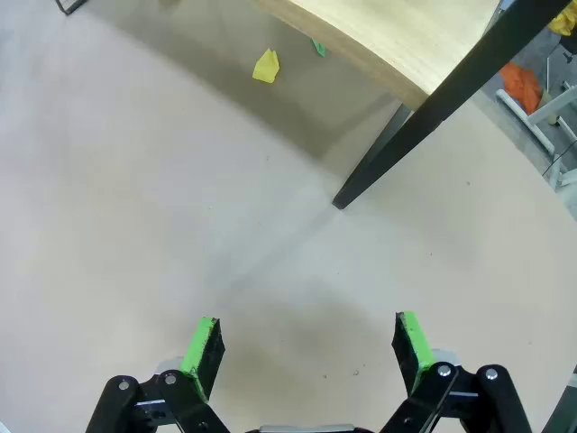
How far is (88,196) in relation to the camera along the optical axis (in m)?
0.249

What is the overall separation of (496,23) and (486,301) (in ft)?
0.916

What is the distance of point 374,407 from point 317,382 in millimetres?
58

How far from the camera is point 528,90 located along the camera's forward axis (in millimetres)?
1348

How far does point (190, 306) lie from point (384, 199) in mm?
185

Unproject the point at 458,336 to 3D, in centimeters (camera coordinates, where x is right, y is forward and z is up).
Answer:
(15.9, 26.3, -10.5)

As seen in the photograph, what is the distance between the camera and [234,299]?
0.249 meters

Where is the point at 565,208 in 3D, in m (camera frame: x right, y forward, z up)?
(0.352, 0.305, 0.019)

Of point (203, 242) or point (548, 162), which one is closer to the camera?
point (203, 242)

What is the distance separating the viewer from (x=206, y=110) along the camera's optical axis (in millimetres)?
273

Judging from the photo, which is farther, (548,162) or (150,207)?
(548,162)

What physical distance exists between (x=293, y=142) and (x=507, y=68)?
1.809 m

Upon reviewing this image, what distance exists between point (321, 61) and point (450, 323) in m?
0.278

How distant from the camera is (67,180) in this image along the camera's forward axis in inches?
9.78

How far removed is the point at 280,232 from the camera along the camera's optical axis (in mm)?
262

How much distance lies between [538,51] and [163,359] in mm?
2155

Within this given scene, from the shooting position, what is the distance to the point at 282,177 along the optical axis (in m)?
0.270

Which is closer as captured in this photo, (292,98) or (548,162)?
(292,98)

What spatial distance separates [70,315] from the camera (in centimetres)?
23.0

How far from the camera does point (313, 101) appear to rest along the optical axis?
0.285 metres

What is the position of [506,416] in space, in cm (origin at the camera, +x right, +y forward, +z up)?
(6.2, 6.6, -5.5)
